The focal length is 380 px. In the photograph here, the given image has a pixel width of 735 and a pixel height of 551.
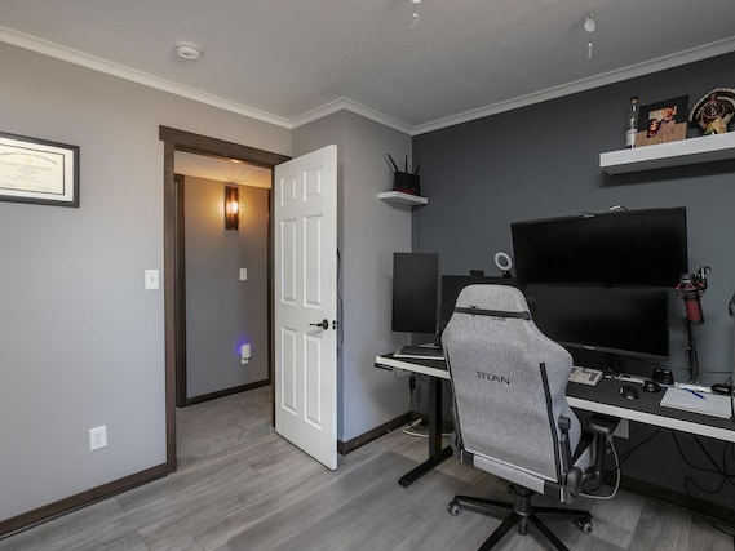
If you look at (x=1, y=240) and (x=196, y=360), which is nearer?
(x=1, y=240)

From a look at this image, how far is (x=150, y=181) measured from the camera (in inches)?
95.4

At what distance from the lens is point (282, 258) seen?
2.95 meters

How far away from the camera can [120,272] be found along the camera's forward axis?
2.32 metres

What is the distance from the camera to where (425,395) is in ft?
10.8

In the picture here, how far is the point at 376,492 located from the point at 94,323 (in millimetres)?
1927

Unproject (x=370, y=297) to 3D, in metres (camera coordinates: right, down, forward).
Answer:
(0.03, 0.17, 2.95)

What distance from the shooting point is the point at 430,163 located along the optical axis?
3214 millimetres

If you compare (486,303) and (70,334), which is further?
(70,334)

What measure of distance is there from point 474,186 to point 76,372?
2.87 m

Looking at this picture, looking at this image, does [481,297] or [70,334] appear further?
[70,334]

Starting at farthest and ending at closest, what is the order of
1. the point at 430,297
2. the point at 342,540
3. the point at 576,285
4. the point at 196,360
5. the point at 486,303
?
the point at 196,360 > the point at 430,297 > the point at 576,285 > the point at 342,540 > the point at 486,303

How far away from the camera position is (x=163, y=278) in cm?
248

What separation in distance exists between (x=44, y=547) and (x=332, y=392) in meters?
1.55

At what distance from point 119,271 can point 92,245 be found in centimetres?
20

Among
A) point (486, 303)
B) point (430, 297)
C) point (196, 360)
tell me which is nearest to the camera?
point (486, 303)

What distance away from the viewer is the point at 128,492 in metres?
2.32

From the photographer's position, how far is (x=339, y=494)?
2263 mm

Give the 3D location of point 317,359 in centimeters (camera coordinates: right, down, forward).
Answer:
(-34, 58, 260)

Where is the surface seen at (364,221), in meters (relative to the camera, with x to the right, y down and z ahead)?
(-0.01, -0.42, 2.91)

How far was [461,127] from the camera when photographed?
299 cm

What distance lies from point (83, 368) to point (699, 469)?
3466 mm

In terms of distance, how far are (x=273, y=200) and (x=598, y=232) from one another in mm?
2335
